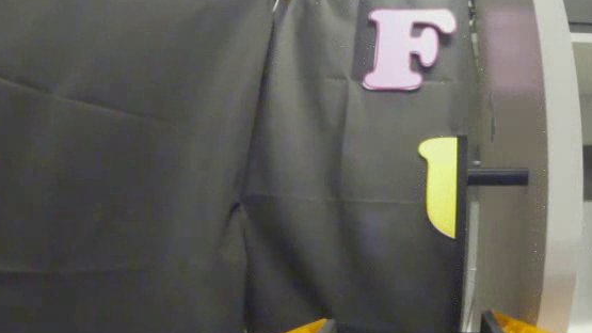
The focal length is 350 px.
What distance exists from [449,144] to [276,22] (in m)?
0.63

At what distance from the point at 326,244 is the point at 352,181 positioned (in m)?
0.19

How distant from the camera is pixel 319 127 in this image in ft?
2.76

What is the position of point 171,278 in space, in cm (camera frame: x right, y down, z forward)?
(-30.9, 28.8, 73.1)

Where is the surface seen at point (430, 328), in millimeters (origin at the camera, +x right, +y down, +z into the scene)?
(297, 460, 707)

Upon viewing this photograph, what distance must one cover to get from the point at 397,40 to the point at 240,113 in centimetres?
46.8

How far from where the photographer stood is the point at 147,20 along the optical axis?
68.3 centimetres

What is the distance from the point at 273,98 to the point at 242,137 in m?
0.14

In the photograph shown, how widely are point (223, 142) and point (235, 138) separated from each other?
38 mm

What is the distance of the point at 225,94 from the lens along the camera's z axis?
902 mm

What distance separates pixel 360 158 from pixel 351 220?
16.9 cm

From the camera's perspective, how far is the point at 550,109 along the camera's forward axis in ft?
0.37

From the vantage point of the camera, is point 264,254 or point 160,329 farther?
point 264,254

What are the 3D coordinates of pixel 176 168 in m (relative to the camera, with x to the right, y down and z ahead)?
(-0.285, 0.007, 0.775)

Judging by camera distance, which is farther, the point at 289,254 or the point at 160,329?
the point at 289,254

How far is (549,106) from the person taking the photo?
112mm

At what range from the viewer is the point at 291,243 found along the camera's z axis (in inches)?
33.92

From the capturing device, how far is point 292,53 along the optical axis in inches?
35.23

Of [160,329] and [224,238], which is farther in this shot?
[224,238]

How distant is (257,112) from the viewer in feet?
3.03

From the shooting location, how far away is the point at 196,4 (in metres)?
0.80
